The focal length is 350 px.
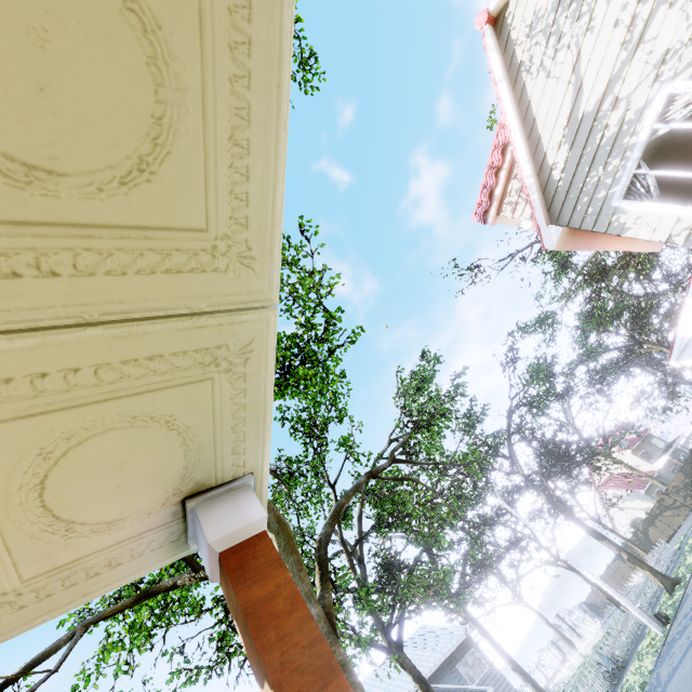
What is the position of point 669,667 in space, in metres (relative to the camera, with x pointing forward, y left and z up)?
(11.83, -11.07, -11.00)

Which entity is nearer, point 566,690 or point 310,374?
point 310,374

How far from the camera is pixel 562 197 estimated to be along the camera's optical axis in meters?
7.52

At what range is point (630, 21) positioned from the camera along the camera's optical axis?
20.5 feet

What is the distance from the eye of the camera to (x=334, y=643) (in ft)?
16.7

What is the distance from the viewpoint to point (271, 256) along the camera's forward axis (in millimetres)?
1034

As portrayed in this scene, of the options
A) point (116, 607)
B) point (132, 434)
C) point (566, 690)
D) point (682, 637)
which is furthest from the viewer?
point (566, 690)

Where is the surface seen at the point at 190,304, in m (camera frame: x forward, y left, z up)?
(0.95, 0.43, 0.11)

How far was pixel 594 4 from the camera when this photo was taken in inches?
260

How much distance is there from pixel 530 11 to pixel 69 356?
10.9m

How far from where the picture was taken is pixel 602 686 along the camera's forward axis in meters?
16.0

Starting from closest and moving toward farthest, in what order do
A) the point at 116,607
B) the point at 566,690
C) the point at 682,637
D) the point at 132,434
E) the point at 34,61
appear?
the point at 34,61
the point at 132,434
the point at 116,607
the point at 682,637
the point at 566,690

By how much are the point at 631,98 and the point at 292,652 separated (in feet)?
30.9

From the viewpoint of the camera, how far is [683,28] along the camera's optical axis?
18.9ft

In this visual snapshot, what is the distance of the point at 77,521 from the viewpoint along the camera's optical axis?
1021mm

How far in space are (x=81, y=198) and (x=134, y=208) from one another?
96 millimetres

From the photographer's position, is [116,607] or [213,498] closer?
[213,498]

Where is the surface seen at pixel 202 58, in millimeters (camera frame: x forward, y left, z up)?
(748, 310, 621)

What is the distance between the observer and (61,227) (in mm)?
727

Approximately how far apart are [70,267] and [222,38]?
601mm

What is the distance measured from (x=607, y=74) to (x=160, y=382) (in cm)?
950

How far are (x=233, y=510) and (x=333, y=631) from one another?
218 inches

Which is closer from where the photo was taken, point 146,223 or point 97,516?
point 146,223
